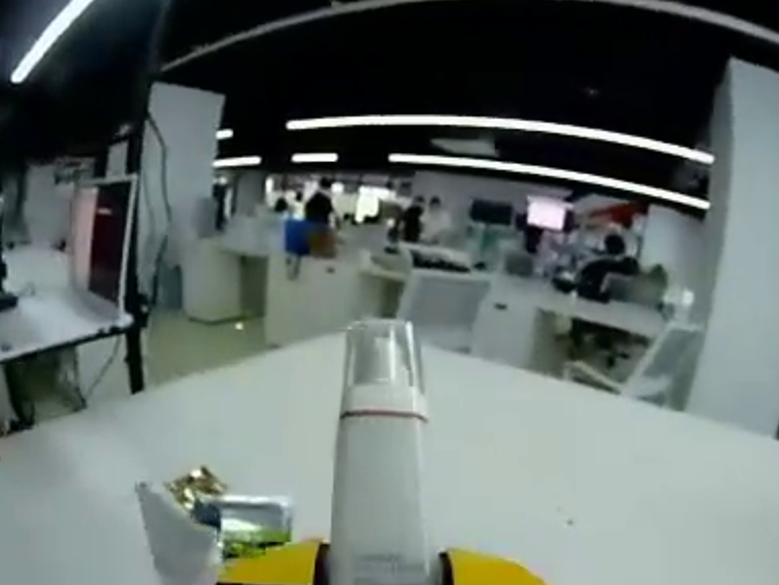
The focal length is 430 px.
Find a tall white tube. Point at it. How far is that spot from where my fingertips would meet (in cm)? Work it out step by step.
Where the fingertips would meet: at (425, 523), depth ≈ 12.8 cm
Tall white tube: at (385, 573), depth ≈ 9.4 cm
Ahead = object depth − fingertip depth = 9.4 − 12.8 = -3.4 cm
Right of the fingertips ≈ -1.2 cm
Down from the fingertips ≈ -0.1 cm
Total distance = √(ahead² + right² + down²) = √((-3.4)² + (-1.2)² + (-0.1)²) = 3.6 cm
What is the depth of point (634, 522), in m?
0.479
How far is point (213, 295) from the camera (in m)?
3.662
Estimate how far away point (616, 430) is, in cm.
76.4
